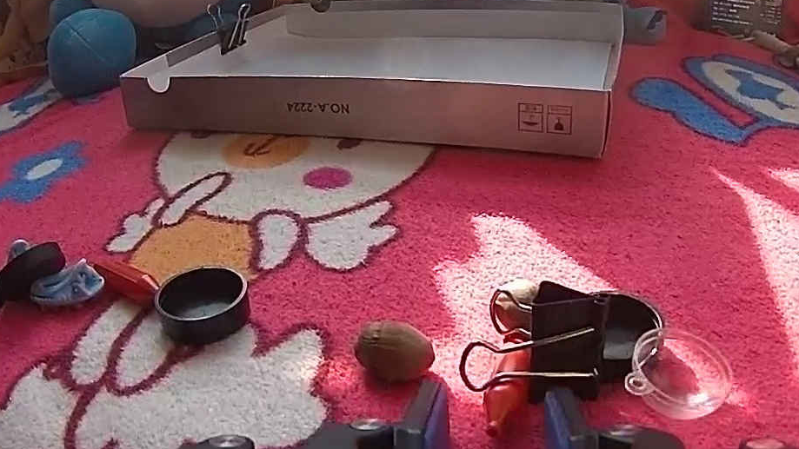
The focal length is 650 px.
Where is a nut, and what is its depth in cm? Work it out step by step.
Pixel: (394, 353)
Opposite edges: (357, 339), (432, 364)
Size in the image = sqrt((432 - 357)^2 + (364 - 339)^2) = 79 px
Actual size ≈ 2.3 cm
Distance from the camera = focal length * actual size / size in the image = 650 * 2.3 / 79 = 18.9 cm
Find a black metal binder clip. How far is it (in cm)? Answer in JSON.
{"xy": [582, 340], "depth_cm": 17.3}
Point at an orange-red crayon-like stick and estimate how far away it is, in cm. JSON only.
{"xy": [504, 395], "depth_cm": 16.9}
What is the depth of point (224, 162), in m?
0.313
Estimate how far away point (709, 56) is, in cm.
47.4
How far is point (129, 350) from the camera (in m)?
0.191
